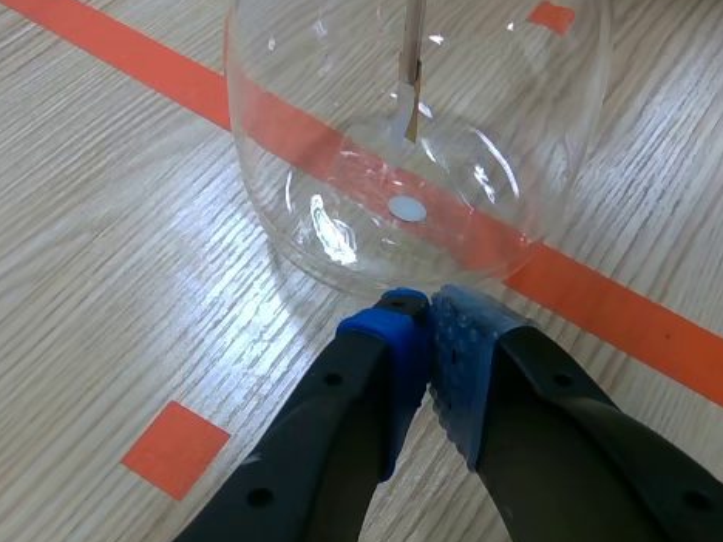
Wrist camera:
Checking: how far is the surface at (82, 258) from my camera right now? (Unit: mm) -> 188 mm
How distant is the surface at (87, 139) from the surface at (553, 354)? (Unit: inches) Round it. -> 7 in
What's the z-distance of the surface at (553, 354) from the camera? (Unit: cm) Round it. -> 9 cm
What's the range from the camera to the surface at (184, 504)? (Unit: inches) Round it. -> 6 in
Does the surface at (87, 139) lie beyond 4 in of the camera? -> yes
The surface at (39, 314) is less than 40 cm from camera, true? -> yes
